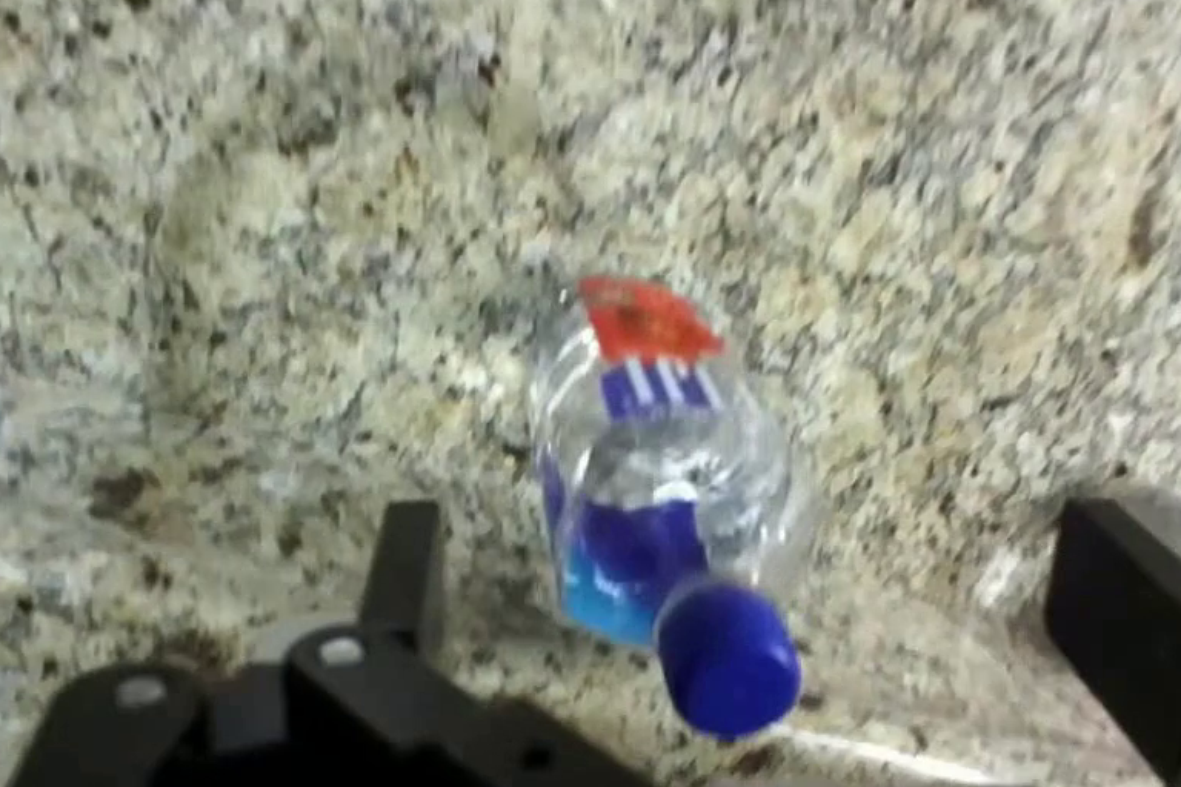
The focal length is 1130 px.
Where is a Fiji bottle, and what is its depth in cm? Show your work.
Location: (660, 497)
Edges: (546, 520), (792, 495)
Size in pixels = √((792 − 546)² + (520 − 495)²) = 247 px
Physical size ≈ 6.8 cm
Distance from the camera = focal length × physical size ÷ size in pixels = 1130 × 6.8 ÷ 247 = 31.1 cm
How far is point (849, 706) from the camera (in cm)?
36.6
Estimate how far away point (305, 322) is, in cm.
39.0
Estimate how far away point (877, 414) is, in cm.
42.9
